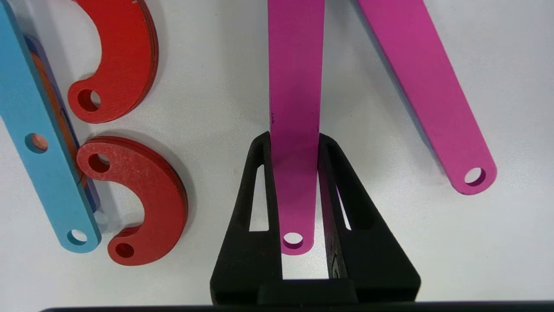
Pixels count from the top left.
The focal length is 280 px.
| distance from camera to pixel (70, 169) | 127mm. |
| range pixel (423, 142) to pixel (526, 278) | 113mm. |
| farther target (pixel (174, 247), pixel (304, 241)) | Pixel (174, 247). |
| pixel (423, 142) depth | 134mm. |
| measured depth of pixel (444, 163) | 126mm. |
| true distance pixel (444, 163) to pixel (174, 247) | 145mm. |
| pixel (526, 278) camera depth | 163mm. |
| pixel (304, 241) distance from pixel (208, 181) | 56mm. |
